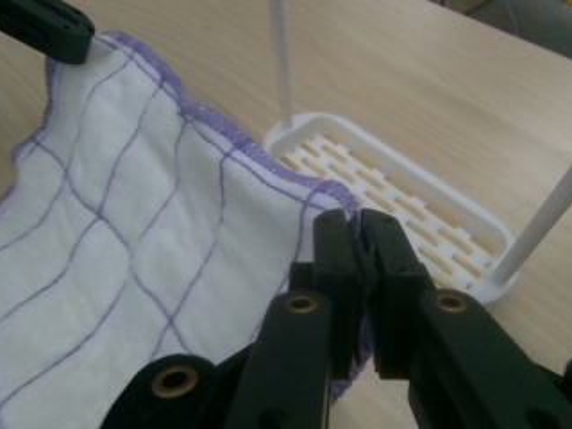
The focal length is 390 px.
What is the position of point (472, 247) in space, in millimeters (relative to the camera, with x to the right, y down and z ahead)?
(102, 18, 205)

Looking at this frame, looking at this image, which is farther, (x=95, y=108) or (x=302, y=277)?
(x=95, y=108)

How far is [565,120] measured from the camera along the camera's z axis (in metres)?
0.279

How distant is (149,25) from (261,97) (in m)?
0.172

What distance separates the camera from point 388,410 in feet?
0.562

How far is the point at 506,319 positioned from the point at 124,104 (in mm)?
238

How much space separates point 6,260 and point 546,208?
27.5cm

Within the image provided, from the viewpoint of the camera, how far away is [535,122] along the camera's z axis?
0.921ft

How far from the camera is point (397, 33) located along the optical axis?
36.7cm

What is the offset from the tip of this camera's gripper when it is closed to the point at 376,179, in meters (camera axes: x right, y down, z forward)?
(0.039, -0.028, 0.128)

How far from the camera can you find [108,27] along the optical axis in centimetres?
40.4

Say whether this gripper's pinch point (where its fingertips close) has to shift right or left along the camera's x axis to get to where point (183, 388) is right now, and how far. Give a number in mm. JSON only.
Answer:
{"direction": "left", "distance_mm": 32}

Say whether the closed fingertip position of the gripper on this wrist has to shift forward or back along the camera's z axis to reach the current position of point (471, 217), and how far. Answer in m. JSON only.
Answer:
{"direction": "forward", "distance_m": 0.096}

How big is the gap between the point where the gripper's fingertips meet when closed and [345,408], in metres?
0.102

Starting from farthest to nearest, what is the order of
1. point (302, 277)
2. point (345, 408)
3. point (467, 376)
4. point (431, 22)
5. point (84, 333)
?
point (431, 22), point (84, 333), point (345, 408), point (302, 277), point (467, 376)

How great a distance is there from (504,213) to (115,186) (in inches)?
9.15

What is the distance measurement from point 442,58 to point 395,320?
33.2cm

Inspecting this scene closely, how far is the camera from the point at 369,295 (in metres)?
0.081

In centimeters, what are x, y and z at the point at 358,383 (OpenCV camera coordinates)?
(3.4, 7.9, 17.9)

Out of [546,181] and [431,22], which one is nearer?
[546,181]

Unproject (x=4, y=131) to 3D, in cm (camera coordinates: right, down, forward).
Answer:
(-21.3, -6.3, 31.1)

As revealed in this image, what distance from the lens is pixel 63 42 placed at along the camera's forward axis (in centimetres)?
21.9

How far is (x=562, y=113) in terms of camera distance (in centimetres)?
28.4

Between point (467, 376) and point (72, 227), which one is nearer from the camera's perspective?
point (467, 376)

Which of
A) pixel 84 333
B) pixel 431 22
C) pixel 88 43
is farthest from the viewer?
pixel 431 22

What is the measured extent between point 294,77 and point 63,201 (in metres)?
0.199

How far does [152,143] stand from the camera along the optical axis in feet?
0.717
